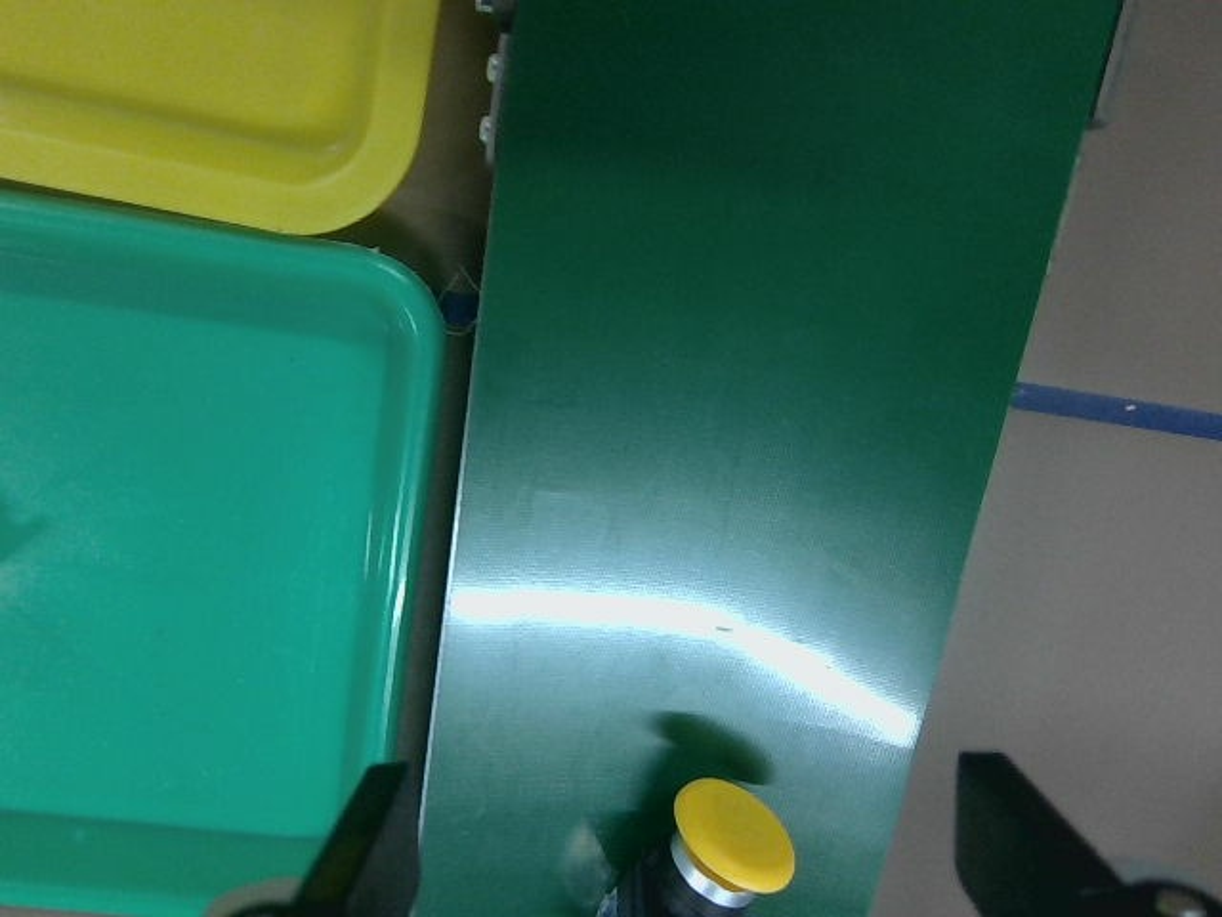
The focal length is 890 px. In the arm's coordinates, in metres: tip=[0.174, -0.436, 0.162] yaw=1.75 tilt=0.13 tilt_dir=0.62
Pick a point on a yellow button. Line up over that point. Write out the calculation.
Yellow button: at (739, 845)
Spot straight below the gripper: (637, 584)
Offset right in the image ≈ 0.027 m
Offset up in the image ≈ -0.073 m
Image right, in the arm's axes = (cos(yaw), sin(yaw)) = (cos(1.75), sin(1.75)) = (-0.178, 0.984)
Image up, in the arm's axes = (-sin(yaw), cos(yaw)) = (-0.984, -0.178)
Move = offset right × image right + offset up × image up = 0.027 × (-0.178, 0.984) + (-0.073) × (-0.984, -0.178) = (0.067, 0.040) m
Goal = tip + move = (0.174, -0.436) + (0.067, 0.040) = (0.241, -0.396) m
Distance to move = √(0.067² + 0.040²) = 0.078 m
Lined up to begin with (within 0.02 m)? 0.078 ≥ 0.02, so no
